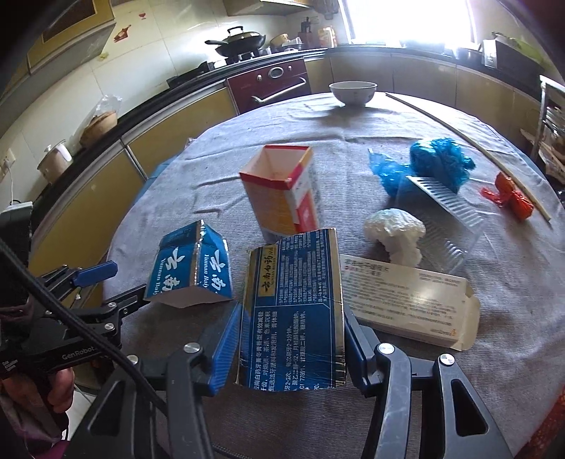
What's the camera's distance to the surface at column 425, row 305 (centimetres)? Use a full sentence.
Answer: The surface at column 425, row 305 sits 11.8 centimetres from the camera.
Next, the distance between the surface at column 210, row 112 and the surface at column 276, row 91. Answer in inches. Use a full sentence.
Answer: The surface at column 276, row 91 lies at a distance from the surface at column 210, row 112 of about 14.8 inches.
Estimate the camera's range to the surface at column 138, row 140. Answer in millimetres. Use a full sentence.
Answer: The depth of the surface at column 138, row 140 is 441 millimetres.
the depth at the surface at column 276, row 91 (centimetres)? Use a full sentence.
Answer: The z-distance from the camera to the surface at column 276, row 91 is 78.6 centimetres.
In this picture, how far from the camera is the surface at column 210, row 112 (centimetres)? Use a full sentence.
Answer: The camera is separated from the surface at column 210, row 112 by 59.5 centimetres.
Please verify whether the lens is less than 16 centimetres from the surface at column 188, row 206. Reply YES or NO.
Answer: NO
